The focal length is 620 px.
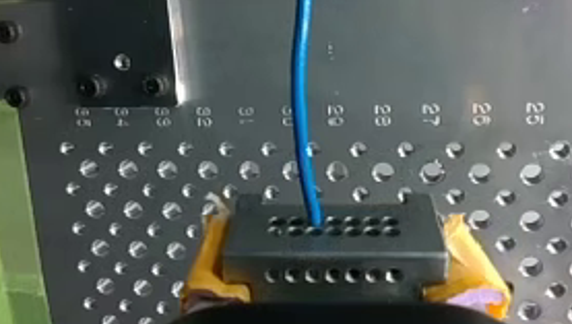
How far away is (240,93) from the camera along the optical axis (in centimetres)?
27.1

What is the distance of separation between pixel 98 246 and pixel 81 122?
0.062 meters

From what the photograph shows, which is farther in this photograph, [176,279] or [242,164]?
[176,279]

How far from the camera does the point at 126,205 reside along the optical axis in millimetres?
301

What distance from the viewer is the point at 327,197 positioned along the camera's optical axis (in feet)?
0.893

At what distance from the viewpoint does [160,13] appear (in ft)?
0.875

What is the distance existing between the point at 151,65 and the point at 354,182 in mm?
102

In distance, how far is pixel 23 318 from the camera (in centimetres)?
33.6

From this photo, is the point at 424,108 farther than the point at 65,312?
No

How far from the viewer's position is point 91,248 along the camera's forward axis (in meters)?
0.313

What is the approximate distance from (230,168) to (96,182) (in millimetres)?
69

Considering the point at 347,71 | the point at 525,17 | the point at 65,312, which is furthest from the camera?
the point at 65,312

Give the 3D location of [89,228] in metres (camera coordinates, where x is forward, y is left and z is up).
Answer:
(0.310, 0.095, -0.032)

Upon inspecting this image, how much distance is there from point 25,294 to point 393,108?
0.213 m

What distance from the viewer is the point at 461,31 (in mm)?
239

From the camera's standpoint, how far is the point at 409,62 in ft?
0.813

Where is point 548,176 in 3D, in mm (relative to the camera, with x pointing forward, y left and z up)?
(245, -105, -6)
